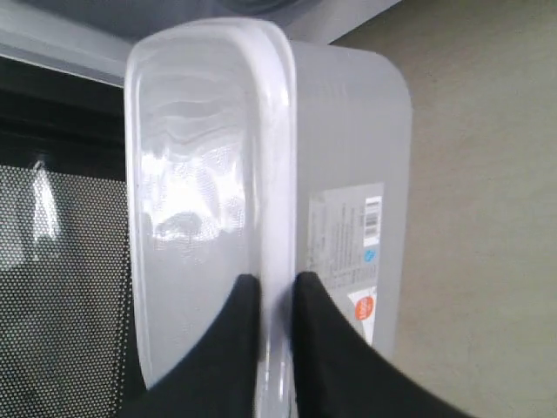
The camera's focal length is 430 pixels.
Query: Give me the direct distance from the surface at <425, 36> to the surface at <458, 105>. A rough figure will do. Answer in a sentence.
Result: That's roughly 0.05 m.
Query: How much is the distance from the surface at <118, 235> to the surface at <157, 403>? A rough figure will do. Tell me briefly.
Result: About 0.26 m apart.
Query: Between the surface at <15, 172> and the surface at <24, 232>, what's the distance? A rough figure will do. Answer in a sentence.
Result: That's roughly 0.04 m.
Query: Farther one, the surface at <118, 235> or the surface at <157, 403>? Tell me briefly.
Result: Probably the surface at <118, 235>.
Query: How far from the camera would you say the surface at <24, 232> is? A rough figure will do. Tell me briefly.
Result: Looks like 0.28 m.
